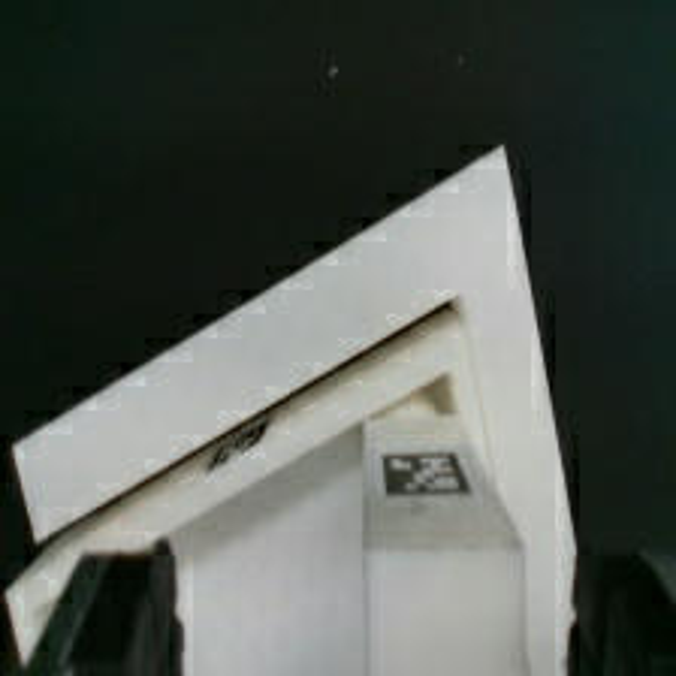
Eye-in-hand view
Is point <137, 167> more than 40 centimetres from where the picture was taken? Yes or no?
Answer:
No
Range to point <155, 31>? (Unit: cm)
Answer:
17.4
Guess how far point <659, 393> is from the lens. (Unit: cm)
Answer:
17.2
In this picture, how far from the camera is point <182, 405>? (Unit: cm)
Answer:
15.2
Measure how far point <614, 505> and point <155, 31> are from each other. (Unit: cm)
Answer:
19.4
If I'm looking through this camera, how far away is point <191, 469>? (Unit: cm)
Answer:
15.8
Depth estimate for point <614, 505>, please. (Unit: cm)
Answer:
17.6
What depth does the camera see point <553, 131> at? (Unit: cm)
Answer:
16.7
